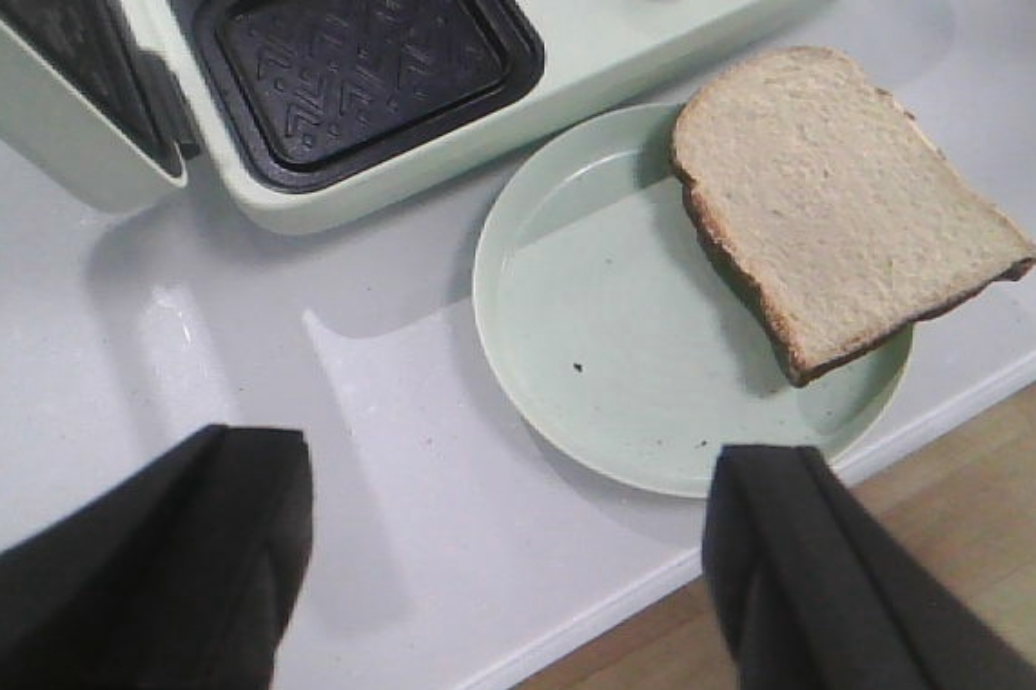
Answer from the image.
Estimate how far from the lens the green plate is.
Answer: ~38.7 cm
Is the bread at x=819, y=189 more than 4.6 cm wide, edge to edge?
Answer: Yes
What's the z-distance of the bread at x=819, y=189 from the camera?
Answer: ~38.8 cm
